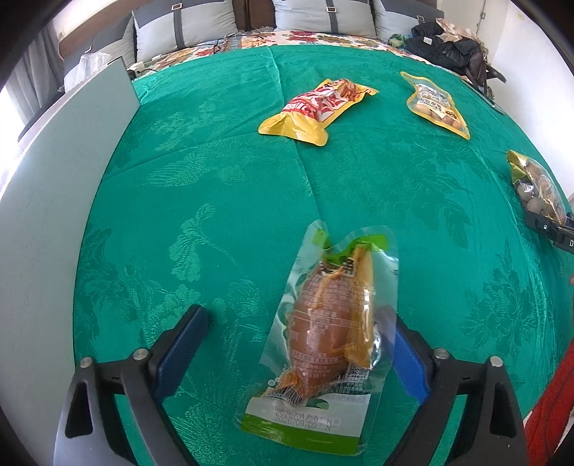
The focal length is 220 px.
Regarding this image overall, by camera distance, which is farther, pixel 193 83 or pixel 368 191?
pixel 193 83

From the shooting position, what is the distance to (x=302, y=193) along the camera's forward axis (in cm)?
14.9

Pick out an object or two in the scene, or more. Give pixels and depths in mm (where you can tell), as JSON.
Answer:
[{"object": "red-and-yellow packet", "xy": [317, 108], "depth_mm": 172}, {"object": "clear sausage pouch", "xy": [323, 333]}, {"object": "green tablecloth", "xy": [215, 179], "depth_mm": 155}, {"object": "yellow-edged pouch", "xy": [436, 104], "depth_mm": 192}]

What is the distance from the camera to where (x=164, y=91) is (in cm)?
24.8

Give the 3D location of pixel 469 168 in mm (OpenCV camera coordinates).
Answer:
(197, -86, 171)

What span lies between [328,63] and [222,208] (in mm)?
334

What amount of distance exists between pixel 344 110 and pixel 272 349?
8.45 inches

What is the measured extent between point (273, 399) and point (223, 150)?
0.605 ft

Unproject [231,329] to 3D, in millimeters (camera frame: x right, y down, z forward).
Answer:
(-31, 45, 111)

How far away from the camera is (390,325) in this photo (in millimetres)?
90

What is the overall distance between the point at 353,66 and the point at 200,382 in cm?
45.5

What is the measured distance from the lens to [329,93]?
183mm

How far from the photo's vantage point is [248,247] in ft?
0.432

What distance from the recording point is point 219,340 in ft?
0.356

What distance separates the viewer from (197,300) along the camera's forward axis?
0.118 meters

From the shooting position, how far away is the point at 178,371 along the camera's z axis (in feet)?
0.235

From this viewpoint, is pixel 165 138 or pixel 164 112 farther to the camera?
pixel 164 112

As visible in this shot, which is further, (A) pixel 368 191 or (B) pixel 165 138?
(B) pixel 165 138
